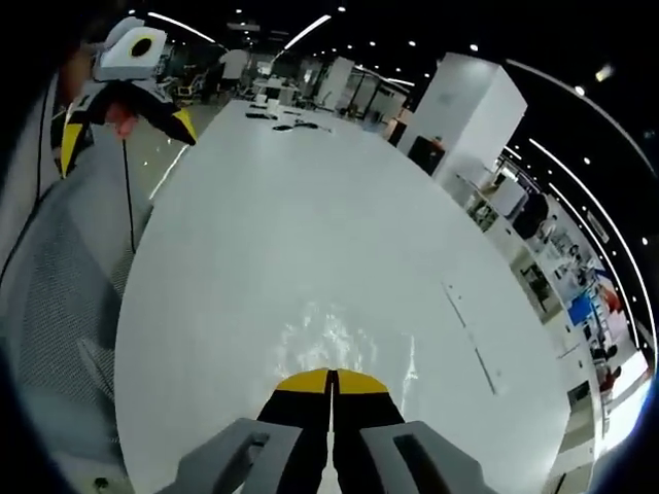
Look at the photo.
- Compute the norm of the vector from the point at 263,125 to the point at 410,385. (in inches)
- about 39.9 inches
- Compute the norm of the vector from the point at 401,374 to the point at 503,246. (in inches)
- about 87.7 inches
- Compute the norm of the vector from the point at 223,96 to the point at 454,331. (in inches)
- about 238.5 inches
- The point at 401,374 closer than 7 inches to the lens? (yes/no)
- no
